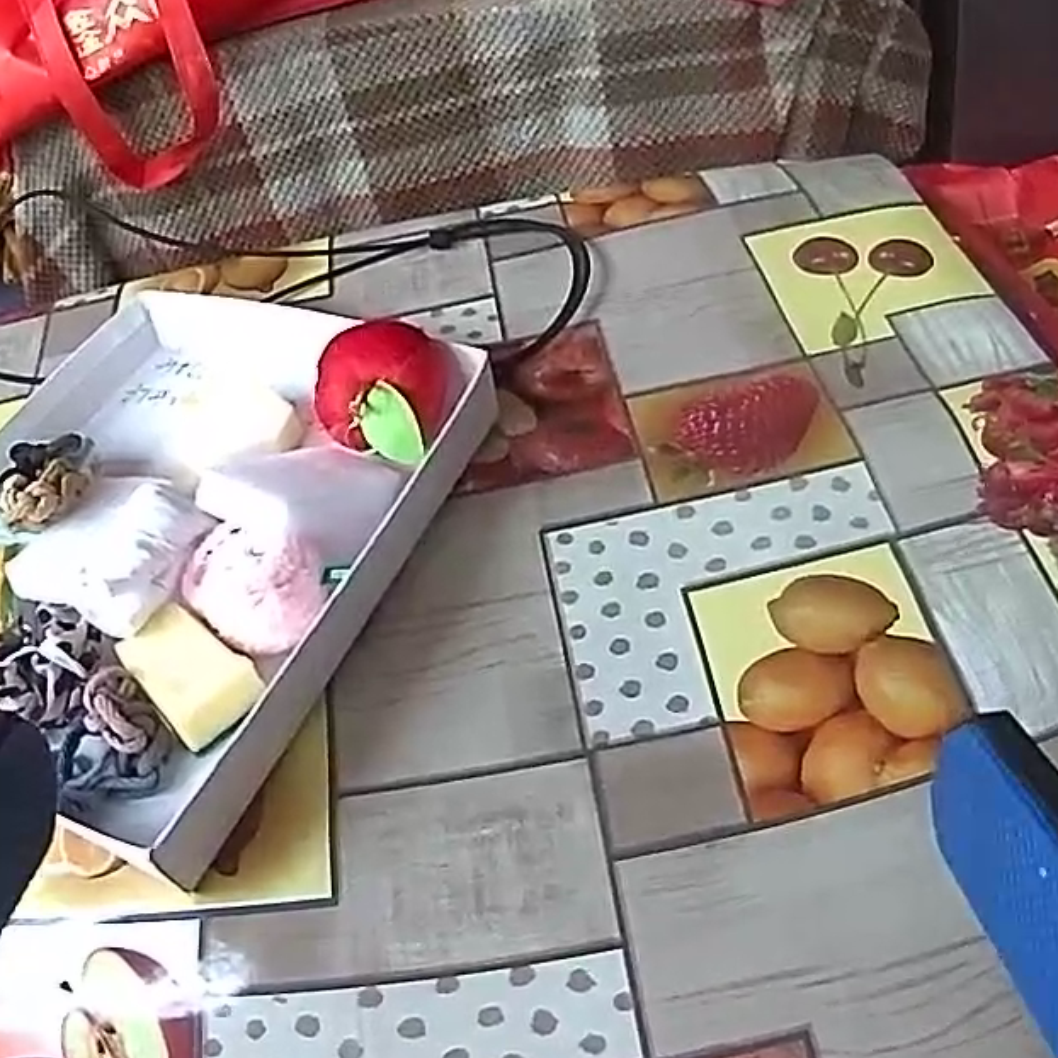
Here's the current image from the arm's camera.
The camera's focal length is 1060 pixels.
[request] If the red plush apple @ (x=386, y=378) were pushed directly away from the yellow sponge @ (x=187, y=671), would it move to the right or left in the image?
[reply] Right.
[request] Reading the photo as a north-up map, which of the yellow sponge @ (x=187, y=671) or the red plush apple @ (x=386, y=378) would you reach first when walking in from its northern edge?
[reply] The red plush apple.
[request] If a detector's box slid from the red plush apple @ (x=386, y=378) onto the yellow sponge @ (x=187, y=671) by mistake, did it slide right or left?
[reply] Left.
